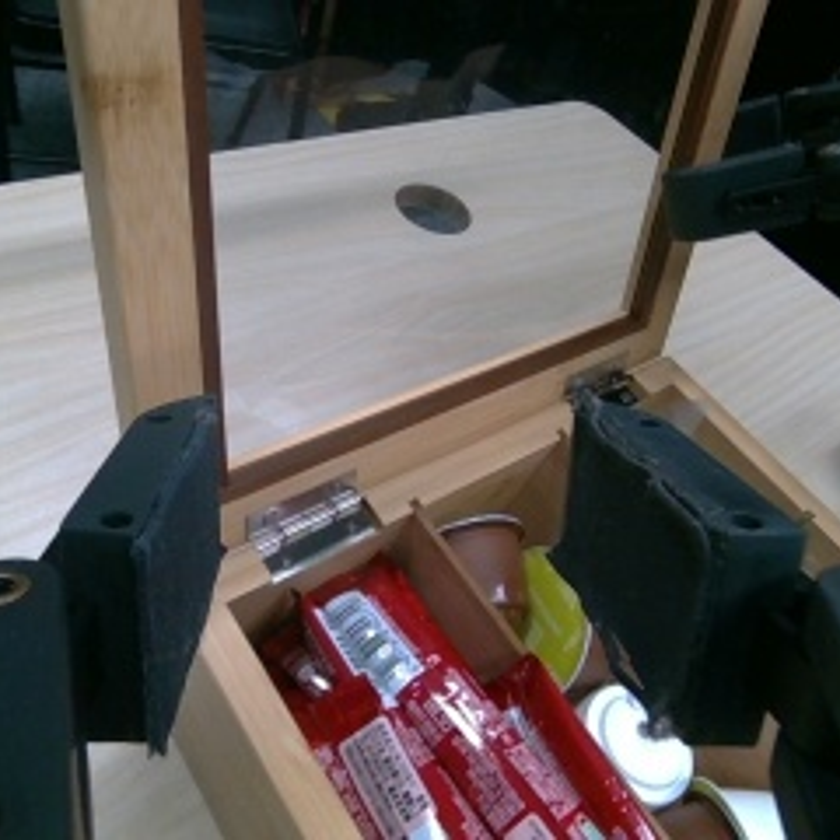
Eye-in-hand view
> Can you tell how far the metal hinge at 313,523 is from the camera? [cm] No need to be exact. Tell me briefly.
Measured from the camera, the metal hinge at 313,523 is 22 cm away.
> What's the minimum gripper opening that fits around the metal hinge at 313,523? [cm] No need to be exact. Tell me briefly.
A grasp on the metal hinge at 313,523 requires a jaw opening of about 2 cm.
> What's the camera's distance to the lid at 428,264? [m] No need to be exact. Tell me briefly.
The camera sees the lid at 428,264 at a depth of 0.22 m.
